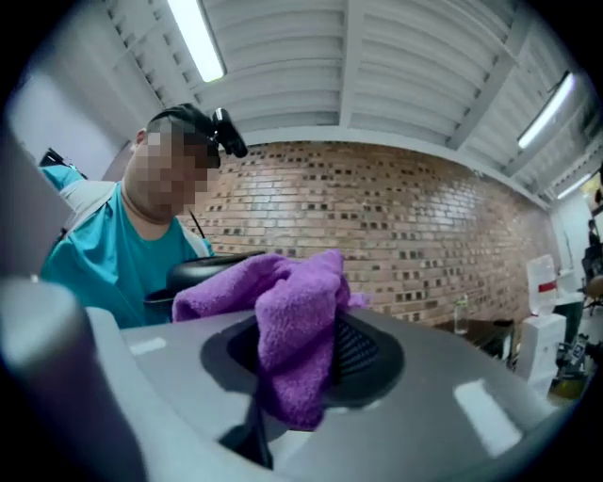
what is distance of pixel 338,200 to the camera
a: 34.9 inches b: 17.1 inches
a: 34.9 inches
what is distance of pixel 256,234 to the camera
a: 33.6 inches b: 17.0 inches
a: 33.6 inches
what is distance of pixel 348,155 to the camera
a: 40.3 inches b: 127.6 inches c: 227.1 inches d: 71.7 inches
a: 40.3 inches
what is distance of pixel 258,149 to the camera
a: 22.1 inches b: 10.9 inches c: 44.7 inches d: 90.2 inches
c: 44.7 inches
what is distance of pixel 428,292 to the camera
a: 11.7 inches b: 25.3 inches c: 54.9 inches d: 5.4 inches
b: 25.3 inches
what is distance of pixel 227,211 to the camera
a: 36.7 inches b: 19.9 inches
a: 36.7 inches
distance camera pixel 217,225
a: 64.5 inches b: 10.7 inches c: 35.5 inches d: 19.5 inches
c: 35.5 inches
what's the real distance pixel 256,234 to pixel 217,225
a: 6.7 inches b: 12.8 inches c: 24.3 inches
b: 12.8 inches
